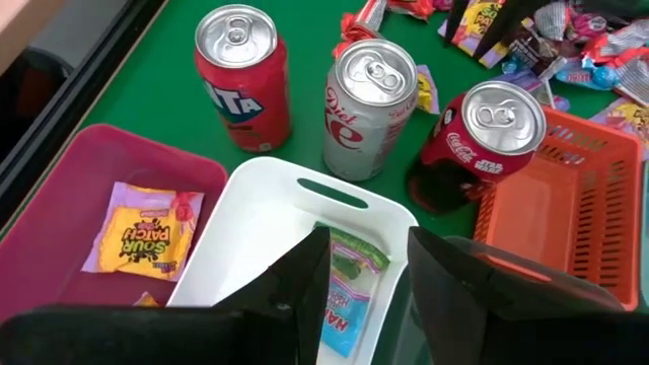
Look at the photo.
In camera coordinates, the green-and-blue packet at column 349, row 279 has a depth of 0.27 m.
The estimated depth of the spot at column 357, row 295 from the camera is 0.26 m.
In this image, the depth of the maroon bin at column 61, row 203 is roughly 0.25 m.
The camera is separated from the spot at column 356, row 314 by 0.26 m.
